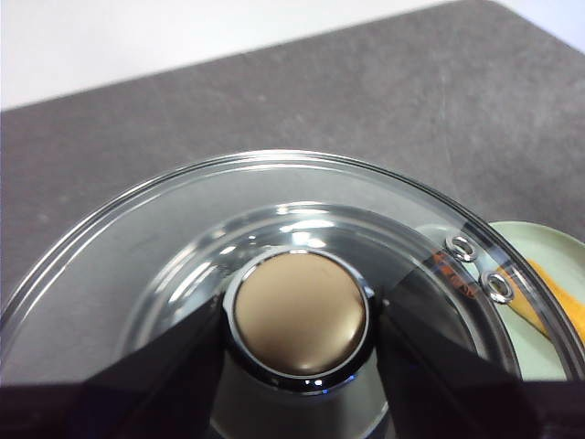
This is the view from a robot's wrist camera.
Between the spot at pixel 17,75 and the spot at pixel 460,353, what's closest to the camera?

the spot at pixel 460,353

Which one is more in the foreground, the spot at pixel 297,102 or the spot at pixel 429,310?

the spot at pixel 429,310

Find the distance between the spot at pixel 424,279 and the spot at pixel 429,310. Answer in inches.

0.5 inches

